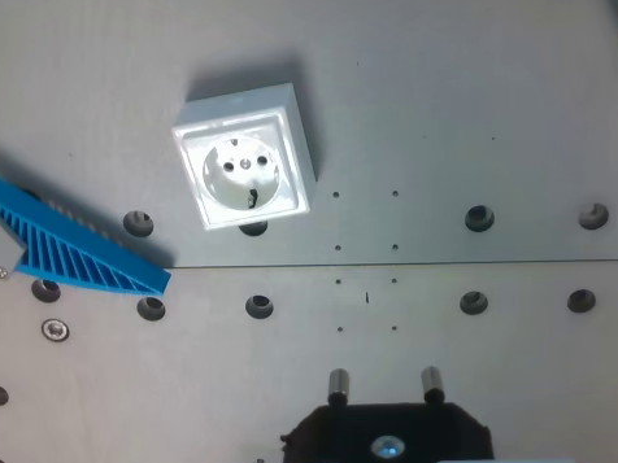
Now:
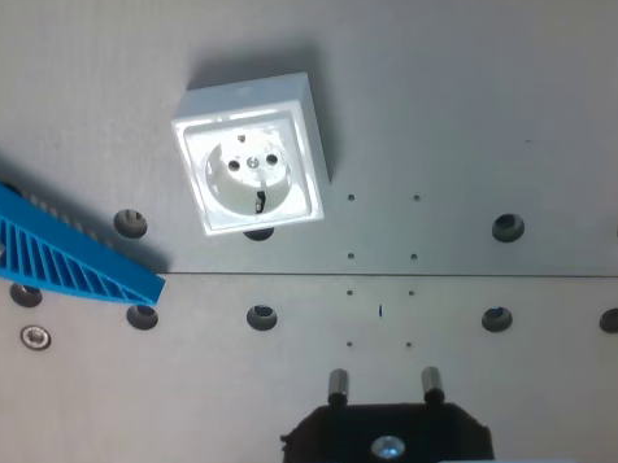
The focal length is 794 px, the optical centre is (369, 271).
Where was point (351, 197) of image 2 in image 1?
[336, 194]
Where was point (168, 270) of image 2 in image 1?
[173, 265]
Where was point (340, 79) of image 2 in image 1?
[322, 88]
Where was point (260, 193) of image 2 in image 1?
[252, 191]
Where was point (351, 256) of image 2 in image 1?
[338, 248]
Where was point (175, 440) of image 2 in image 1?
[184, 423]
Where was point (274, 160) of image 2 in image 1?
[264, 161]
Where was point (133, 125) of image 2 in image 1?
[138, 134]
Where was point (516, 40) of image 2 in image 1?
[477, 49]
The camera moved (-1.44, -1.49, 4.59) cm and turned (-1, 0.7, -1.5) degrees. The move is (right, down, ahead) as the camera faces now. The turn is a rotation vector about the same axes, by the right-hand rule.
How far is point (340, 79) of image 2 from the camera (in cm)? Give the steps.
In image 1: (322, 88)
Lens distortion: small
With the camera's turn undone = (322, 88) rotated by (1, -0.7, 1.5) degrees = (317, 72)
Disparity in x = 317 − 340 = -23 px
Pixels from centre = 317 − 369 = -52 px
Depth = (focal length × move right − pixels from centre × move ahead) ÷ disparity = (794 × (-1.44) − (-52) × 4.59) ÷ (-23) = (-1143.36 − (-238.68)) ÷ (-23) = -904.68 ÷ (-23) = 39.3 cm
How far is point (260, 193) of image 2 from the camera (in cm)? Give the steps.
In image 1: (252, 191)
Lens distortion: small
With the camera's turn undone = (252, 191) rotated by (1, -0.7, 1.5) degrees = (244, 174)
Disparity in y = 174 − 193 = -19 px
Pixels from centre = 174 − 271 = -97 px
Depth = (focal length × move down − pixels from centre × move ahead) ÷ disparity = (794 × (-1.49) − (-97) × 4.59) ÷ (-19) = (-1183.06 − (-445.23)) ÷ (-19) = -737.83 ÷ (-19) = 38.8 cm
